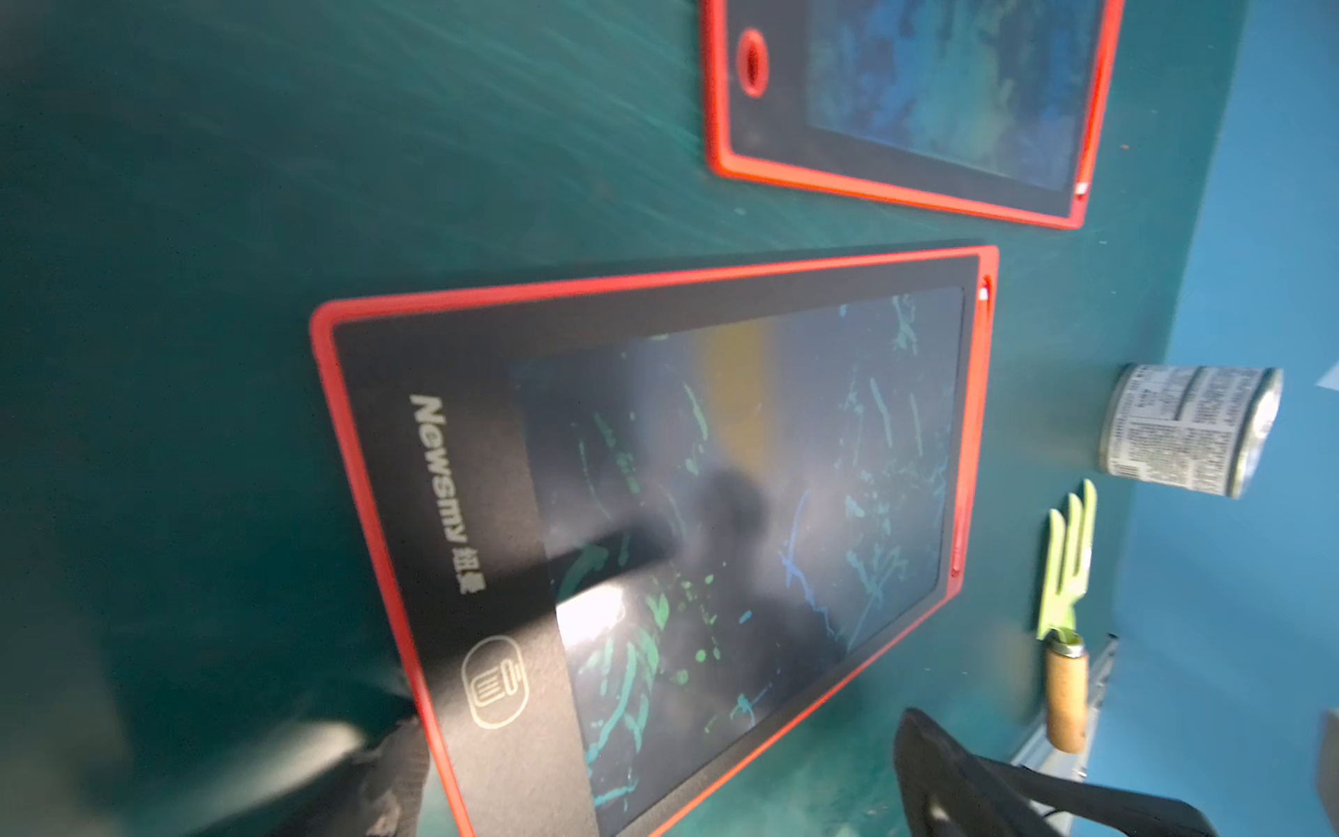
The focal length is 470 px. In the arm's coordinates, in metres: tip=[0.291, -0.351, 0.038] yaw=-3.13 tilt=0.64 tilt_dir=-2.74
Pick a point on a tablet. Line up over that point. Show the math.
Tablet: at (662, 469)
Going straight down, the gripper lands at: (605, 647)
Offset right in the picture ≈ 0.016 m
Offset up in the picture ≈ 0.040 m
Picture right, in the arm's axes = (cos(yaw), sin(yaw)) = (cos(-3.13), sin(-3.13)) = (-1.000, -0.012)
Picture up, in the arm's axes = (-sin(yaw), cos(yaw)) = (0.012, -1.000)
Move = offset right × picture right + offset up × picture up = 0.016 × (-1.000, -0.012) + 0.040 × (0.012, -1.000) = (-0.016, -0.040) m
Goal = tip + move = (0.291, -0.351) + (-0.016, -0.040) = (0.275, -0.391) m
Length of the move = √((-0.016)² + (-0.040)²) = 0.043 m
Lined up before moving (within 0.02 m)? 0.043 ≥ 0.02, so no
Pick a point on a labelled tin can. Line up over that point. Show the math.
Labelled tin can: at (1188, 425)
Going straight down, the gripper lands at: (605, 647)
Offset right in the picture ≈ 0.353 m
Offset up in the picture ≈ 0.020 m
Picture right, in the arm's axes = (cos(yaw), sin(yaw)) = (cos(-3.13), sin(-3.13)) = (-1.000, -0.012)
Picture up, in the arm's axes = (-sin(yaw), cos(yaw)) = (0.012, -1.000)
Move = offset right × picture right + offset up × picture up = 0.353 × (-1.000, -0.012) + 0.020 × (0.012, -1.000) = (-0.353, -0.024) m
Goal = tip + move = (0.291, -0.351) + (-0.353, -0.024) = (-0.062, -0.375) m
Length of the move = √((-0.353)² + (-0.024)²) = 0.354 m
Lined up before moving (within 0.02 m)? 0.354 ≥ 0.02, so no
